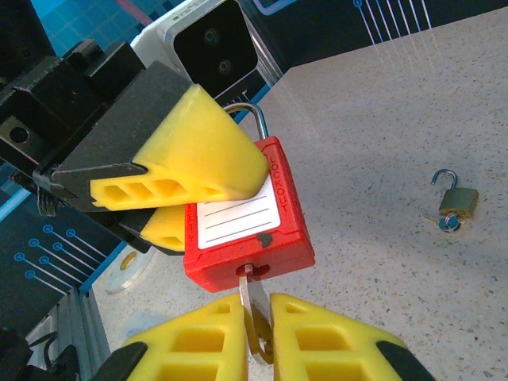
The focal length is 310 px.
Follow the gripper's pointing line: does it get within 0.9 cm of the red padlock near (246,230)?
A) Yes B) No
B)
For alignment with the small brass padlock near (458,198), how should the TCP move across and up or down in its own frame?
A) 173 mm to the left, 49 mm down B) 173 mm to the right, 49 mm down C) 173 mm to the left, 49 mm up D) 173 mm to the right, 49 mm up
B)
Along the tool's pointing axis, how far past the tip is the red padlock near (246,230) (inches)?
0.5 in
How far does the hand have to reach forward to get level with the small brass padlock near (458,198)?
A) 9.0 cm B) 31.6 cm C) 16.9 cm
C)
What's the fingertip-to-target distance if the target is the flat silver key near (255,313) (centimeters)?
1.1 cm
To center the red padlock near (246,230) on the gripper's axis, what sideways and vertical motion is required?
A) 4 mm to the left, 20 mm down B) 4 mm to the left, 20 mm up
B)
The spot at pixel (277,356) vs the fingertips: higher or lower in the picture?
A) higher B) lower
B)
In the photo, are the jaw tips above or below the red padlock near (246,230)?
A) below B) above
A)
